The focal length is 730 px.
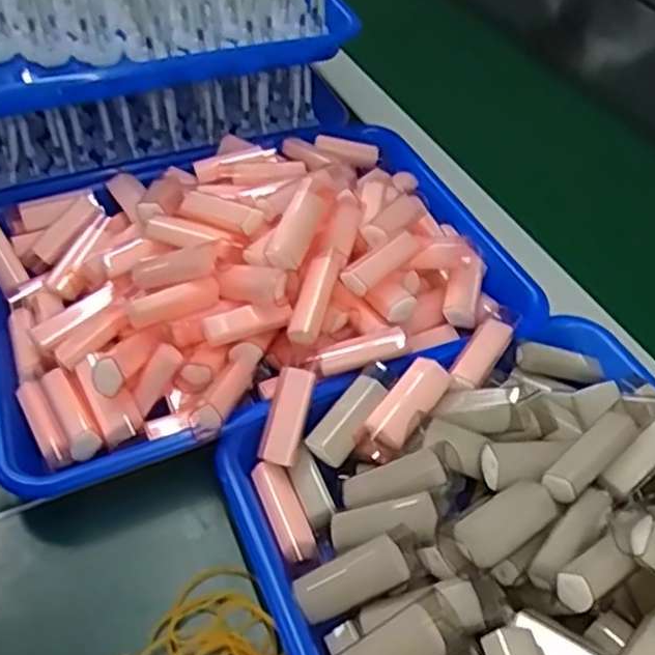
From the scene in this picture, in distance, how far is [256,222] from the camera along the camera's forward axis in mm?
432

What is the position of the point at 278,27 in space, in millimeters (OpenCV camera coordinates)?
(-37, -225, 543)

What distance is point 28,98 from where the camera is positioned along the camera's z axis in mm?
477

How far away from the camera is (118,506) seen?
397 millimetres

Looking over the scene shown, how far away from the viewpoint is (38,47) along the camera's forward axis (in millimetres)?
529

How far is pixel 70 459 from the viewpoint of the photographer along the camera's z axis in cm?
37.6

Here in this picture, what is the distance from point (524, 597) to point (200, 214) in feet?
0.92

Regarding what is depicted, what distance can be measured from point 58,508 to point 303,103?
0.37 metres

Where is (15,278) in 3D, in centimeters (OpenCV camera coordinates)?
(-20.0, -3.2, 46.4)

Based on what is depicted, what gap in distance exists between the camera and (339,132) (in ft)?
1.85

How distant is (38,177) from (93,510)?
0.28m

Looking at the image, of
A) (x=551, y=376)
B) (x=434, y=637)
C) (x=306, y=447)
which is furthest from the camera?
(x=551, y=376)

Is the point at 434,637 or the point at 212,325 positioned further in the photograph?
the point at 212,325

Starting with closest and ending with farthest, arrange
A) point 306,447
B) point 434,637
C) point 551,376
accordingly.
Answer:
point 434,637
point 306,447
point 551,376

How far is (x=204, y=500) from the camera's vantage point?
15.95 inches

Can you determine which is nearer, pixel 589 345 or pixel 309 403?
pixel 309 403

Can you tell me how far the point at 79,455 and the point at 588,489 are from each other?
0.25m

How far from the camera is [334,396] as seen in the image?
39.6cm

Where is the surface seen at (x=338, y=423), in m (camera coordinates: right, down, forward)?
(0.006, 0.049, 0.377)

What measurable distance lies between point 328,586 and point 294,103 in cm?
40.4

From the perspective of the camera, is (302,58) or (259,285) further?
(302,58)

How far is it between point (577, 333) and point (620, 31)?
181.1cm

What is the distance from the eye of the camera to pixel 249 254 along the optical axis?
427 millimetres
